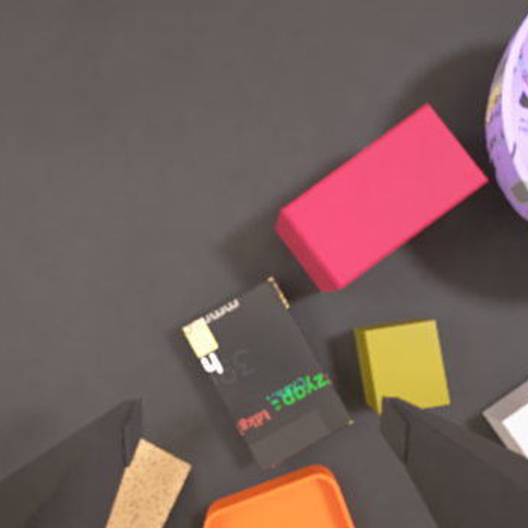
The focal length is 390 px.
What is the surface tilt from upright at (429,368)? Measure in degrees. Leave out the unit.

90

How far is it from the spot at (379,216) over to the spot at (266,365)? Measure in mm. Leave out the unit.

91

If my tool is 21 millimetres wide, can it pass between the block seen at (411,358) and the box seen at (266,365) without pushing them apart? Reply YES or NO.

NO.

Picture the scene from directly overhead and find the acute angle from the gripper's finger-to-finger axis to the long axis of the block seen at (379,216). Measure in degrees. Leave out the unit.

36

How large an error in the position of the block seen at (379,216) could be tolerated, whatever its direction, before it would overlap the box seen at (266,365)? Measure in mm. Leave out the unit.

19

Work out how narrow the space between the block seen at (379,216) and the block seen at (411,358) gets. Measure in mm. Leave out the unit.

27

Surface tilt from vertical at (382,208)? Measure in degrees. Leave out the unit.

90

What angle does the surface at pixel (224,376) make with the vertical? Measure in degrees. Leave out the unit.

90

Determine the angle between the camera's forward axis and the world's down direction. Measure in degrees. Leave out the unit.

6

